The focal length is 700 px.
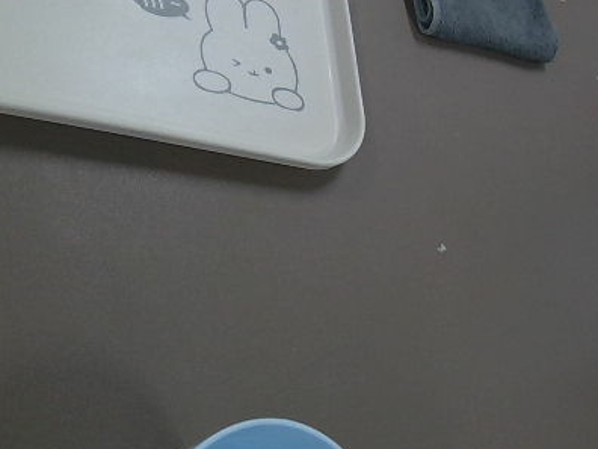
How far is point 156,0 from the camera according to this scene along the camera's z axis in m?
0.34

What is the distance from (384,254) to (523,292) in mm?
98

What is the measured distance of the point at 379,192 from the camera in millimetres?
367

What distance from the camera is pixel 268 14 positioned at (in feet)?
1.22

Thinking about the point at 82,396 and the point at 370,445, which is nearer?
the point at 82,396

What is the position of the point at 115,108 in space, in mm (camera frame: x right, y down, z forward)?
(-78, -49, 304)

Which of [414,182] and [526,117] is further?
[526,117]

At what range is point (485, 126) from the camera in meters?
0.43

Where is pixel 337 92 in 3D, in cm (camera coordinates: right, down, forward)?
(2.0, -6.9, 37.4)

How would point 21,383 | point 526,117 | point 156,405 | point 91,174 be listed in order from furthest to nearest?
point 526,117 → point 91,174 → point 156,405 → point 21,383

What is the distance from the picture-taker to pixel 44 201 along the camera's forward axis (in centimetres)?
27.4

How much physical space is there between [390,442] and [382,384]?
0.085ft

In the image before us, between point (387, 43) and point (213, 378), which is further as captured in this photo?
point (387, 43)

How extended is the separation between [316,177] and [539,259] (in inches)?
6.16

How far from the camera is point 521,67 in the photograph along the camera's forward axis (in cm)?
47.9

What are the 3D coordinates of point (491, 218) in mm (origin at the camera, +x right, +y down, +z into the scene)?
(112, -4, 406)

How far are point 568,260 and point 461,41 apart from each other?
0.500ft

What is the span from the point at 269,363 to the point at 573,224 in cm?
24.6

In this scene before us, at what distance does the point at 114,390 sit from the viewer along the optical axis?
0.853 ft

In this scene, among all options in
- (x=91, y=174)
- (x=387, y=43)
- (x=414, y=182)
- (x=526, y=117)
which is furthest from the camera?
(x=526, y=117)

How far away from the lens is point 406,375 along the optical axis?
33.1 cm

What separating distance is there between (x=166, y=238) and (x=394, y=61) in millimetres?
191

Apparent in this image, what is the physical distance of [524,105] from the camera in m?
0.47
